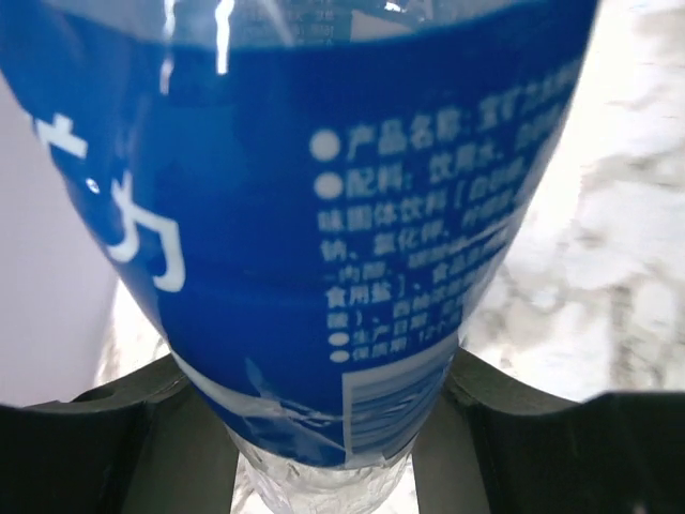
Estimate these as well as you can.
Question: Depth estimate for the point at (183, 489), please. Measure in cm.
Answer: 8.0 centimeters.

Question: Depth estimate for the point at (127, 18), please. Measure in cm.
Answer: 4.3 centimeters.

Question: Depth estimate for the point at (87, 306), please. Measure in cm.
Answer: 59.4 centimeters.

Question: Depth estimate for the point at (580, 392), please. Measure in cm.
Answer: 29.4 centimeters.

